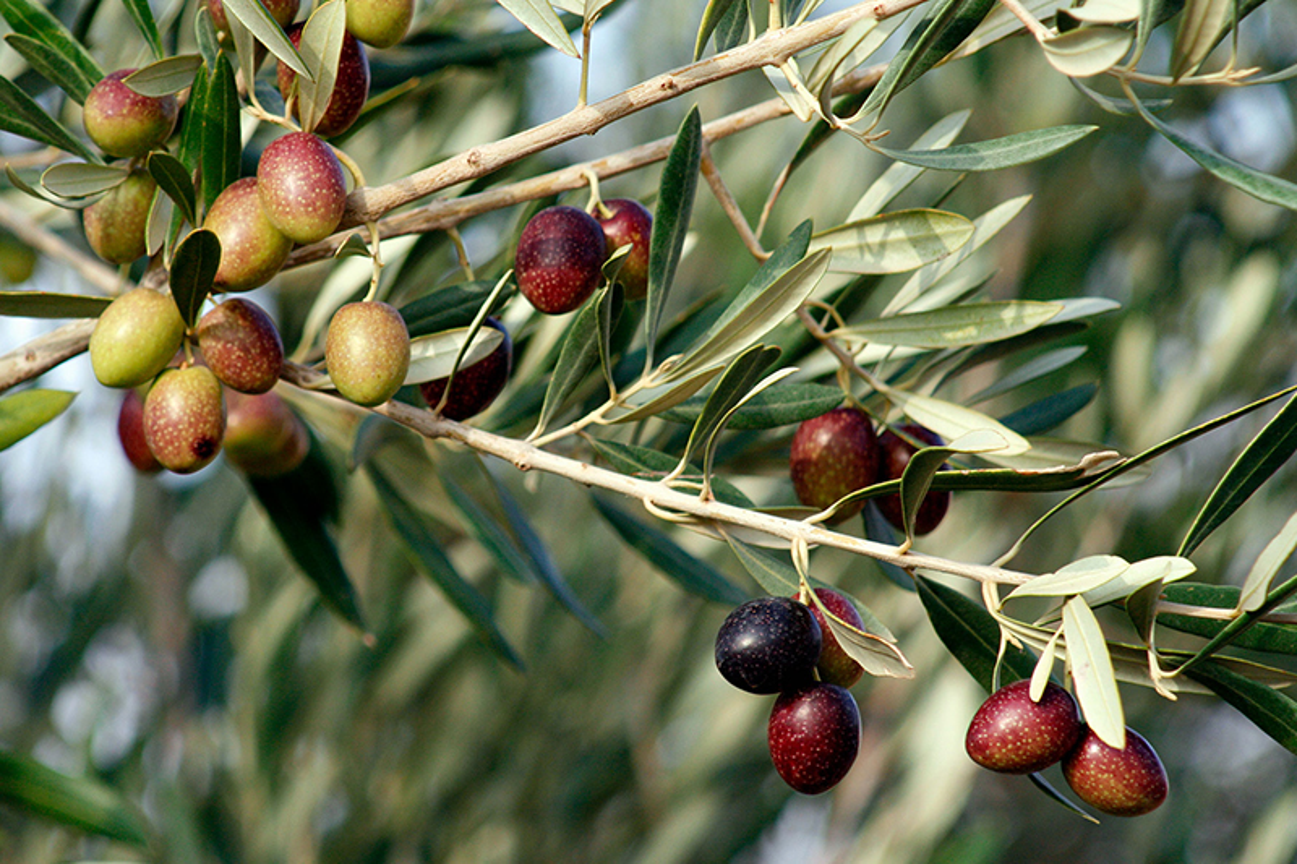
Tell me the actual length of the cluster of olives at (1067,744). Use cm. 3.2
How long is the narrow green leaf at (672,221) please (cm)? 4.7
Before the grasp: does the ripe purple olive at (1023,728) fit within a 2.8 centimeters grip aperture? Yes
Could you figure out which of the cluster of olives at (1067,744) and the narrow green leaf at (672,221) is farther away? narrow green leaf
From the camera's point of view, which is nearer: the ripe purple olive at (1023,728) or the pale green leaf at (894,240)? ripe purple olive
